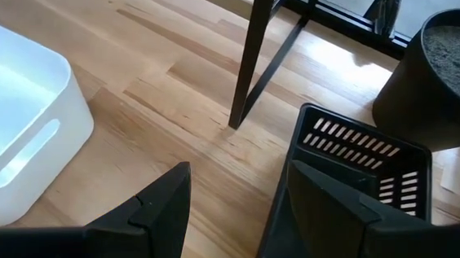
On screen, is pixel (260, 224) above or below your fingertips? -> below
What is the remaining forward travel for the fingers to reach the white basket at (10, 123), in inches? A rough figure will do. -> around 6 inches
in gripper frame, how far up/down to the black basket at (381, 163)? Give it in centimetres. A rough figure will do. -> down by 6 centimetres
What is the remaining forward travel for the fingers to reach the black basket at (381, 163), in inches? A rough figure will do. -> around 5 inches
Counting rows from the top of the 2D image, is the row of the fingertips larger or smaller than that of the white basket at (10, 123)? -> larger
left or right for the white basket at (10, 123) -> left
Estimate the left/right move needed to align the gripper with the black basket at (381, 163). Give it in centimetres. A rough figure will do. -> right by 14 centimetres
